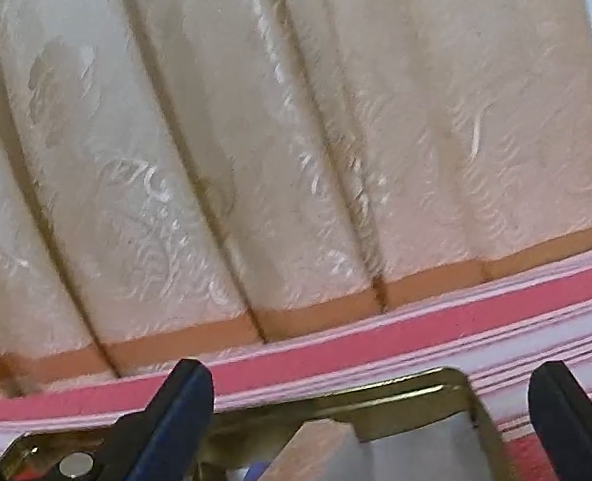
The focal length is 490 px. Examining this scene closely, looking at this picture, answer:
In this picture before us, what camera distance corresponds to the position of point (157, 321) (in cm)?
42.9

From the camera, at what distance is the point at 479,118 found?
36.9 cm

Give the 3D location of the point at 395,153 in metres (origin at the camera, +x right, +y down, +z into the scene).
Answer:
(0.076, -0.068, 0.368)

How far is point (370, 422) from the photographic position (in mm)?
246

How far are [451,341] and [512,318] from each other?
0.053 meters

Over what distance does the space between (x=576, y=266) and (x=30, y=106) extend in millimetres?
514

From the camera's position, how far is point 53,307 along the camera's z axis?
0.418m

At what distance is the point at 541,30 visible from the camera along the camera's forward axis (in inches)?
13.29

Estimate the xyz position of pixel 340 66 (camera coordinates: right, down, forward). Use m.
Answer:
(0.031, -0.130, 0.346)

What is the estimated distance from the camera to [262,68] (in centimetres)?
35.3

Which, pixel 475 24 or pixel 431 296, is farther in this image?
pixel 431 296

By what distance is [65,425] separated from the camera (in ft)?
1.230

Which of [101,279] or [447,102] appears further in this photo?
[101,279]

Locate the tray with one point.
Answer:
(474, 403)

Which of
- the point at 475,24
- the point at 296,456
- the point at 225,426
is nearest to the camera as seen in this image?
the point at 296,456

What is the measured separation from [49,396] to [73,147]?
0.249 m

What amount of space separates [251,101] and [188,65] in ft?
0.208

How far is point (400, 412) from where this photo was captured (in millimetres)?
242
